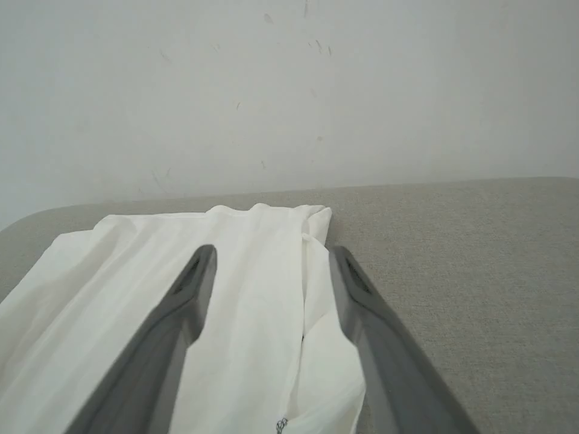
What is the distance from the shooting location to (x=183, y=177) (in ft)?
2.237

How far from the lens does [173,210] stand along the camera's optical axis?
0.491 metres

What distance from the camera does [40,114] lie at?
622 millimetres

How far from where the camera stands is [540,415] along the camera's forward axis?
19.7cm

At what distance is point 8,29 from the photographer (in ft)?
1.714

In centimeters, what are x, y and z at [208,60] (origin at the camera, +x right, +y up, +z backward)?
(-14.7, 28.5, -53.0)

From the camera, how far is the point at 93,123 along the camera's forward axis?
0.624m

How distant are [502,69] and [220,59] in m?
0.480

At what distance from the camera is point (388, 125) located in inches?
22.38

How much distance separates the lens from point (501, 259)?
314 mm

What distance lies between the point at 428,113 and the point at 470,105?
0.232ft

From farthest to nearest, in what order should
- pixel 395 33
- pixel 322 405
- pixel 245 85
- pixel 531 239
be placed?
pixel 245 85, pixel 395 33, pixel 531 239, pixel 322 405

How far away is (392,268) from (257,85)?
413 mm

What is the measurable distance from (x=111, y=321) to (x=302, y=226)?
218 mm

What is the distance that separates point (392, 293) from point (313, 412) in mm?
137

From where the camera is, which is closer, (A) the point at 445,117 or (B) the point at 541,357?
(B) the point at 541,357

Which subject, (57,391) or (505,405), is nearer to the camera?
(505,405)

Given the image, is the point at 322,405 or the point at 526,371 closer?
the point at 322,405

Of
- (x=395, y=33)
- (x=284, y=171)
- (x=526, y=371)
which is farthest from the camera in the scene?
(x=284, y=171)

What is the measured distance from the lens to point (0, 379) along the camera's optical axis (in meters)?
0.255

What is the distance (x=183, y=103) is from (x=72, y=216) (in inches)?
11.91

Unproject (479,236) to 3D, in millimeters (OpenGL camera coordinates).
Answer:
(216, -22, -347)

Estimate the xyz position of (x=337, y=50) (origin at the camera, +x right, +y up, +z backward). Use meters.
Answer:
(0.080, 0.281, -0.503)
